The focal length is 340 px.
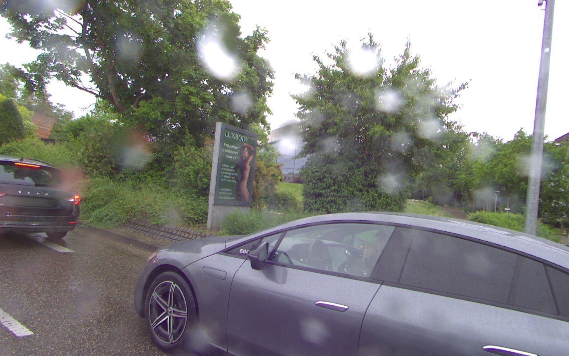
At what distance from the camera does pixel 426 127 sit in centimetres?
671

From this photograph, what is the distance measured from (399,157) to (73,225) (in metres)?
6.69

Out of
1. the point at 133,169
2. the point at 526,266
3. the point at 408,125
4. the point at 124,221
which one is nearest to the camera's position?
the point at 526,266

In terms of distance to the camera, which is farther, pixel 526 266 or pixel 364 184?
pixel 364 184

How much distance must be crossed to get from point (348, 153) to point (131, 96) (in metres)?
9.75

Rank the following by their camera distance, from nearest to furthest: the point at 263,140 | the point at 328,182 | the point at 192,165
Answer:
1. the point at 328,182
2. the point at 192,165
3. the point at 263,140

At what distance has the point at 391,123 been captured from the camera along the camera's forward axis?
6409mm

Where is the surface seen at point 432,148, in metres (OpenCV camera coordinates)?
(3.22, -0.61, 7.15)

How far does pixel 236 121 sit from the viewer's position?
13.2 metres

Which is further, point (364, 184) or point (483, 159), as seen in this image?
point (483, 159)

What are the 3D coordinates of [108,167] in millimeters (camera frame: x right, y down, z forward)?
(-5989, -342, 11810)

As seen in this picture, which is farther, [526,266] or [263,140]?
[263,140]

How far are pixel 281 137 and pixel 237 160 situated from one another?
173ft

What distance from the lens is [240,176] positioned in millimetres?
8878

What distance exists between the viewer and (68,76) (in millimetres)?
14151

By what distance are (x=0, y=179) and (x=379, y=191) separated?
22.7 feet

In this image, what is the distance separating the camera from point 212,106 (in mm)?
11120

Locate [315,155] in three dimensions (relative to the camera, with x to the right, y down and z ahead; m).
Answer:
(0.83, -0.56, 8.83)

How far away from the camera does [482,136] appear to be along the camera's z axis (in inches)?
275

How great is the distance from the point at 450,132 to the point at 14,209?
8.41 meters

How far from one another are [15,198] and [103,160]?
21.3 ft

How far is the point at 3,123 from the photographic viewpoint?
2207 cm

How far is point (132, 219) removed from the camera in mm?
8917
